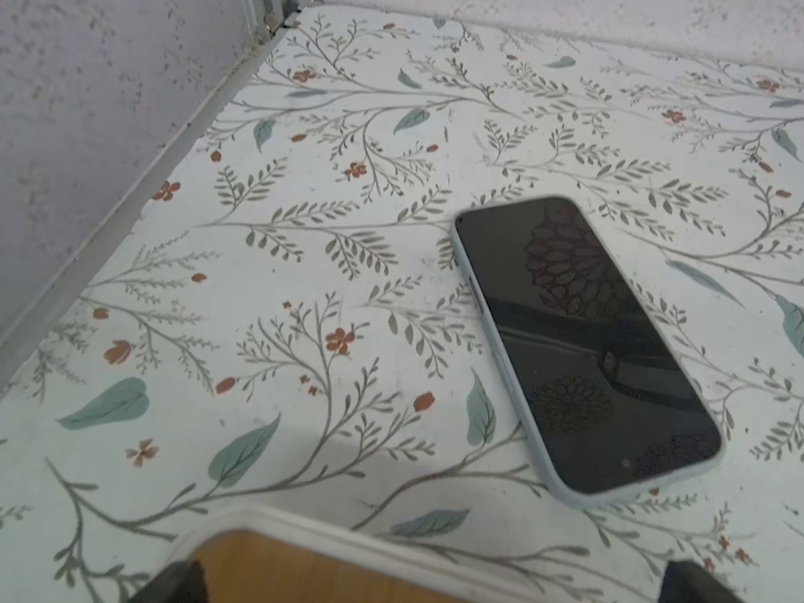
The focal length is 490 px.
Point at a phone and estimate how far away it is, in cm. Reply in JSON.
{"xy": [616, 418], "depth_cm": 18.7}
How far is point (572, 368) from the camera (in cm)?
19.9
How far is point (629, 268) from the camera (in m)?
0.244
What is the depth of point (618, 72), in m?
0.349
